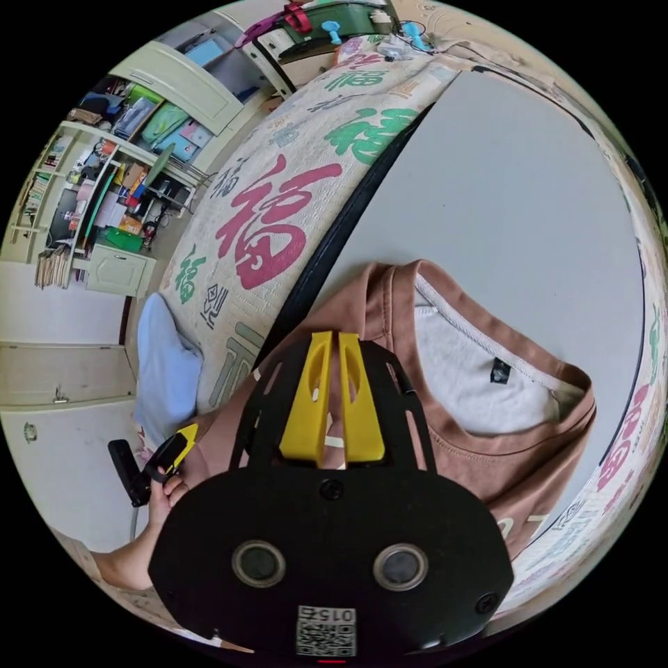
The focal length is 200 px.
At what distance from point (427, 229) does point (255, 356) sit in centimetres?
30.4

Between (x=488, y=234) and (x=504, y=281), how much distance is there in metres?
0.06

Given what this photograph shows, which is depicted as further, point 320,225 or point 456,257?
point 320,225

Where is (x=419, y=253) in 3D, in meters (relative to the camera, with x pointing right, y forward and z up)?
(0.102, 0.212, 0.106)

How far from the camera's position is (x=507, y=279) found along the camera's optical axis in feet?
0.57

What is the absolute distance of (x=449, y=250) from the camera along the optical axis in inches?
7.81

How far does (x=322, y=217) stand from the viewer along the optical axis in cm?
26.9

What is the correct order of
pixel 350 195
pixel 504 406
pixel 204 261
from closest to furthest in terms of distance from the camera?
1. pixel 504 406
2. pixel 350 195
3. pixel 204 261

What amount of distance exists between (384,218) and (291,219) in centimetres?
15.9

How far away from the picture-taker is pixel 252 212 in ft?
1.08

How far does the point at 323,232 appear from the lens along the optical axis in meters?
0.26

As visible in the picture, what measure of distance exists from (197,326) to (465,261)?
1.588 ft

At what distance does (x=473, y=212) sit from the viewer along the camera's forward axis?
0.610 ft

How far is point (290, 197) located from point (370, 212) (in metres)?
0.17

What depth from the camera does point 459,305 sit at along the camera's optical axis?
0.18 m

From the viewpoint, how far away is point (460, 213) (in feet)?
0.63

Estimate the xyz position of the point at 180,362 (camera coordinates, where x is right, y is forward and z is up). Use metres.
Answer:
(-0.300, 0.312, -0.042)

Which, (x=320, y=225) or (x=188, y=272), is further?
(x=188, y=272)

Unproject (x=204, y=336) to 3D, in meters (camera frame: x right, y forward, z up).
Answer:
(-0.268, 0.351, 0.010)

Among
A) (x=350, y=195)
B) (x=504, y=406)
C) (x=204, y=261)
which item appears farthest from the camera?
(x=204, y=261)

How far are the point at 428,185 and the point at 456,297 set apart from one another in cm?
17.4

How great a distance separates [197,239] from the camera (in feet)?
1.33

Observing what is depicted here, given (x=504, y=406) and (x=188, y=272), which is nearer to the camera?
(x=504, y=406)
